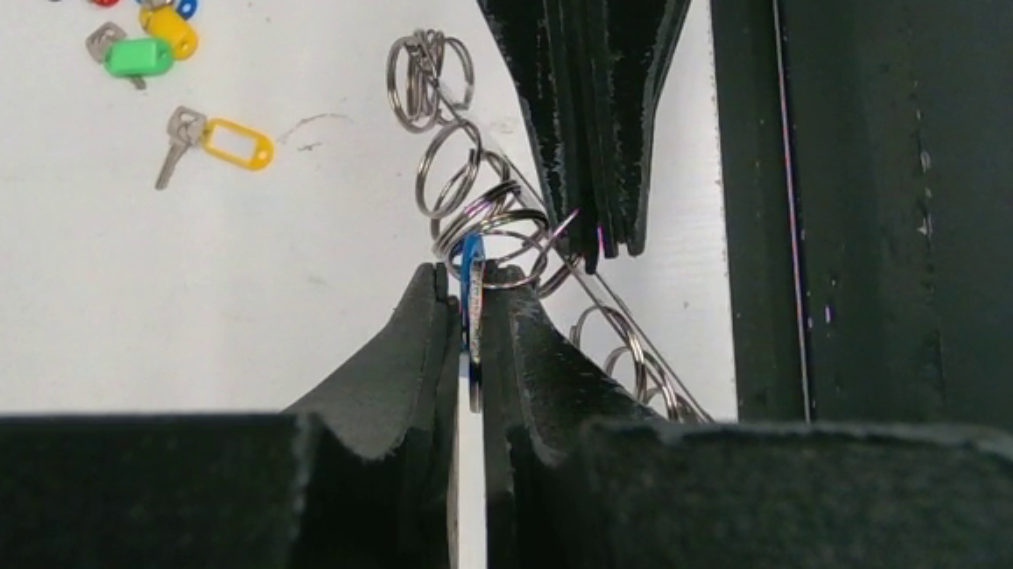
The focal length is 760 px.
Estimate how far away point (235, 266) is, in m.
0.451
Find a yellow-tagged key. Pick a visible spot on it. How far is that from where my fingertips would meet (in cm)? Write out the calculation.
Where the fingertips would meet: pixel (481, 285), depth: about 14.9 cm
Yellow-tagged key: pixel (167, 27), depth: about 47.2 cm
Forward = object depth - fingertip depth = 47.2 - 14.9 = 32.3 cm
Right of the fingertips: about -19.9 cm
Down from the fingertips: about -12.1 cm
Distance = sqrt(forward^2 + right^2 + down^2) = sqrt(32.3^2 + (-19.9)^2 + (-12.1)^2) = 39.8 cm
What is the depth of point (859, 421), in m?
0.379
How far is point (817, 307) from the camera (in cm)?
38.9
